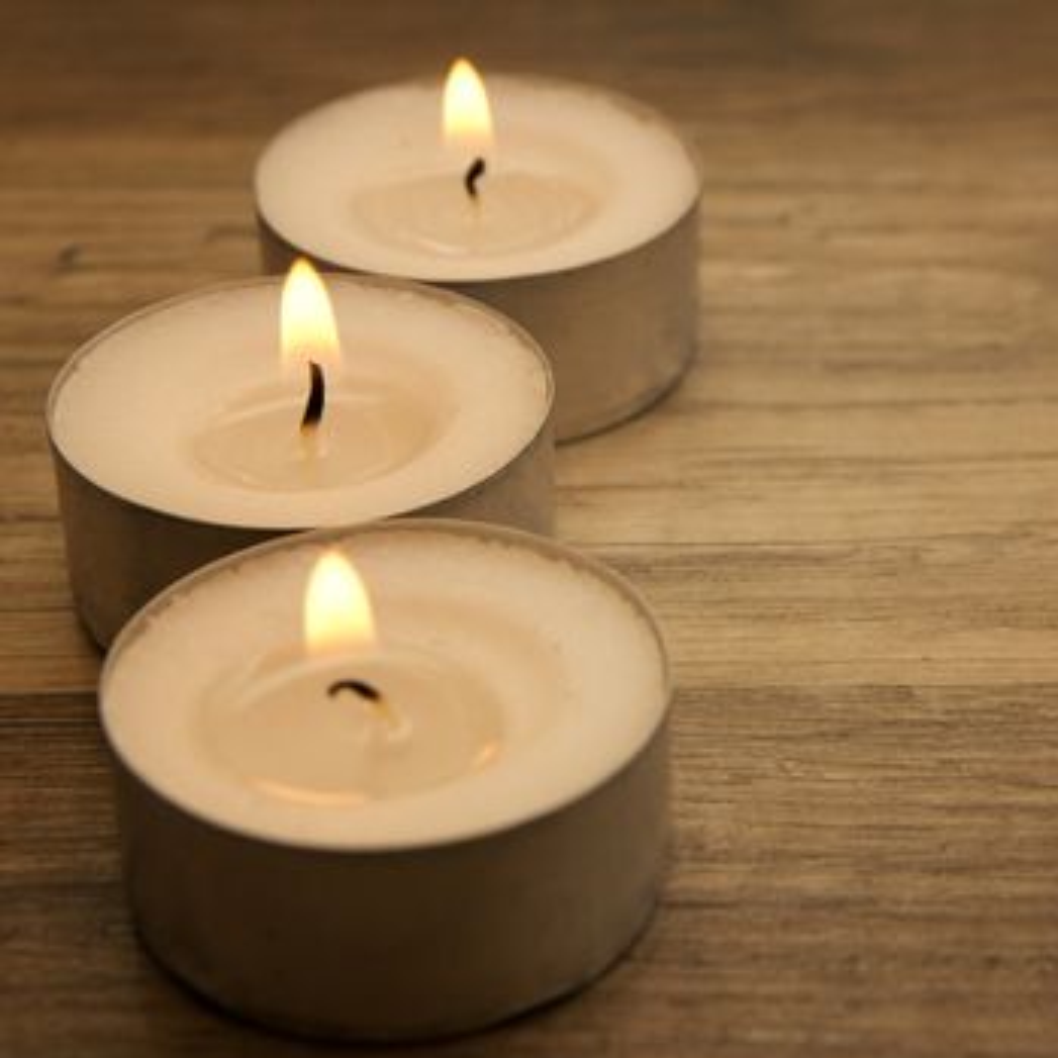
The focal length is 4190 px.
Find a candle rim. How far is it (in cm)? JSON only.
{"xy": [398, 529], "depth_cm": 29.4}
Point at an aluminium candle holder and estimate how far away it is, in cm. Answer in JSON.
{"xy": [186, 544], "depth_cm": 29.5}
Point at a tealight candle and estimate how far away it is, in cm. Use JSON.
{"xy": [392, 777], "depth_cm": 27.4}
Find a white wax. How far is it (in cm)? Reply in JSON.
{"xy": [435, 610], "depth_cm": 29.0}
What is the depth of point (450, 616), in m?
0.29
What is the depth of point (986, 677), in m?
0.31
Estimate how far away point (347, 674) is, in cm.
28.3
